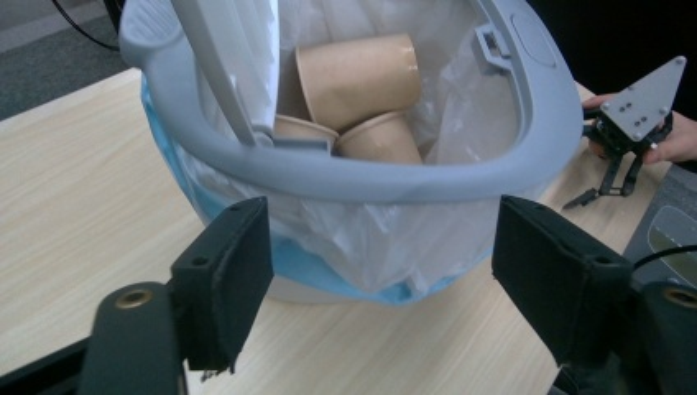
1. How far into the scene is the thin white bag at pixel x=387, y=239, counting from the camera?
0.152 m
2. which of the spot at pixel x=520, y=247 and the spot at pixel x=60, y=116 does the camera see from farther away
the spot at pixel x=60, y=116
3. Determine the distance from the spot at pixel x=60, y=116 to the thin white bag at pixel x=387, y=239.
0.442 m
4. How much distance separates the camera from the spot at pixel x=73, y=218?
0.352 m
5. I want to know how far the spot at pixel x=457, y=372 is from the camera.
0.342 m
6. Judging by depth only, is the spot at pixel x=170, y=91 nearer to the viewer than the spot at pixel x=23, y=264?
yep
